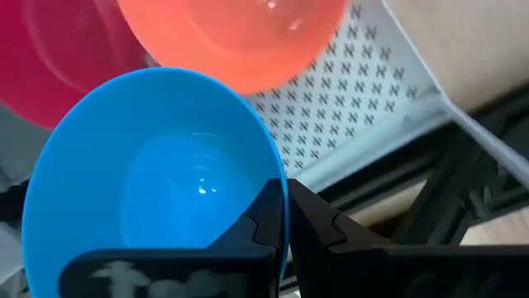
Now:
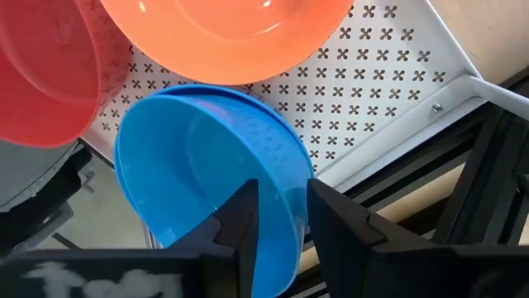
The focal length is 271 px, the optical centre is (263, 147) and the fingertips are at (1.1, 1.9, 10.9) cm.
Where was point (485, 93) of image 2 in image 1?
[449, 112]
